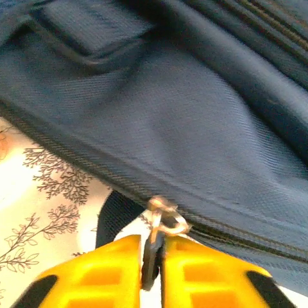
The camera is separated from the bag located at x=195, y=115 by 8 cm.
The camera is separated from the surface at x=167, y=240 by 8 cm.
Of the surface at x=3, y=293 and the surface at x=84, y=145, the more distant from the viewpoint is the surface at x=3, y=293.
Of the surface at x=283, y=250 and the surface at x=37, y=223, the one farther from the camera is the surface at x=37, y=223.
